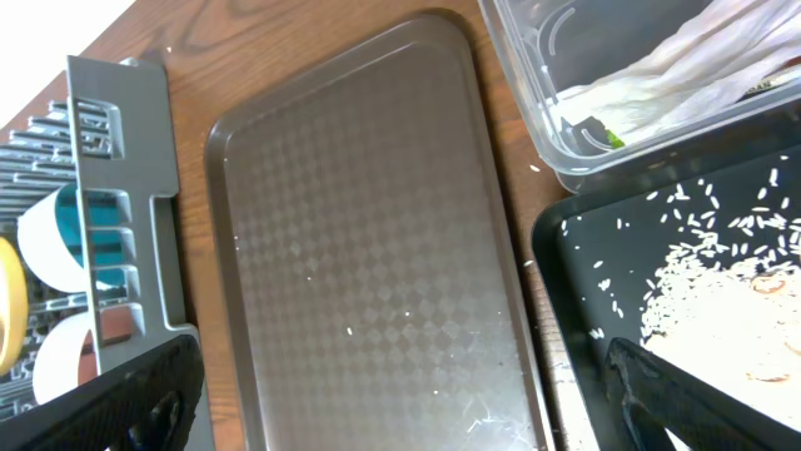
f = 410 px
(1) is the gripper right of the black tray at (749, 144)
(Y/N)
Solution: N
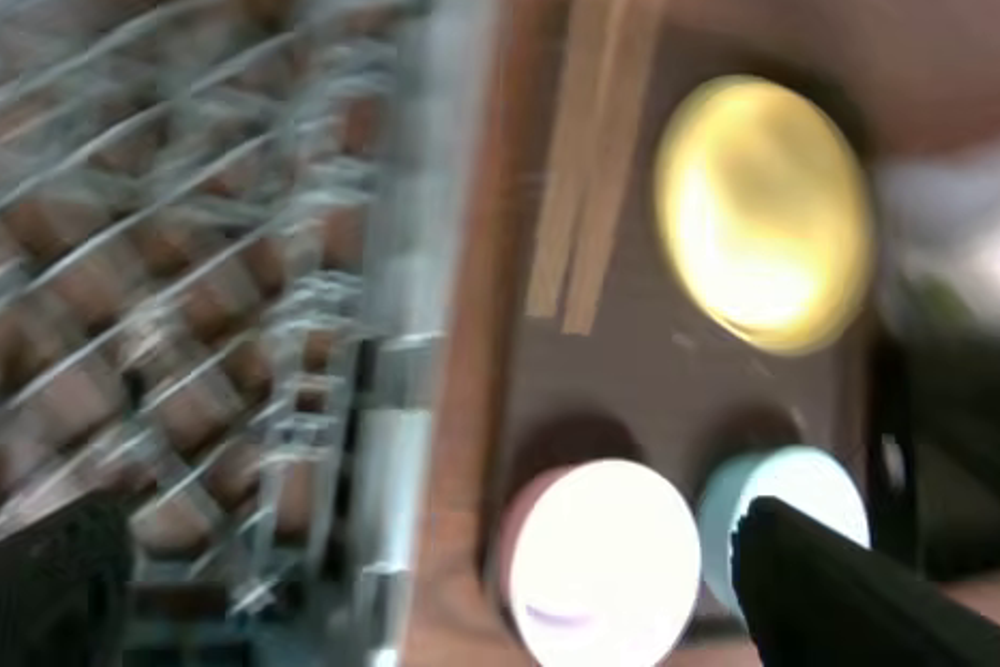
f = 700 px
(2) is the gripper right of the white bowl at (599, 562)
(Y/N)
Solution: N
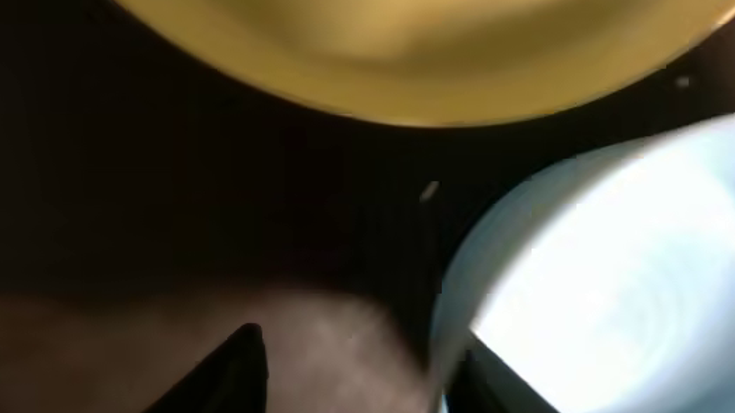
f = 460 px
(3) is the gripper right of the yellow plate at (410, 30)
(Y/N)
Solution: N
